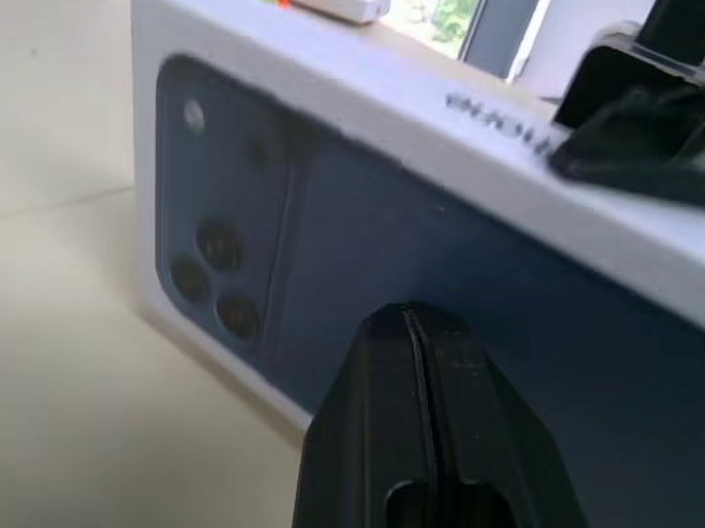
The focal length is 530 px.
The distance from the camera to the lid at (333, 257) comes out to 108 mm.
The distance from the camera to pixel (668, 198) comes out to 86 mm.
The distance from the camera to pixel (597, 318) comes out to 83 mm.
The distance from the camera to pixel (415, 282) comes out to 98 mm.
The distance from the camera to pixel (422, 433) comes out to 61 mm.
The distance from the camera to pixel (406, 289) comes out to 99 mm.
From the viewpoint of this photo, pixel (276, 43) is 99 mm away.
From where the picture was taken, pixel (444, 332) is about 79 mm away.
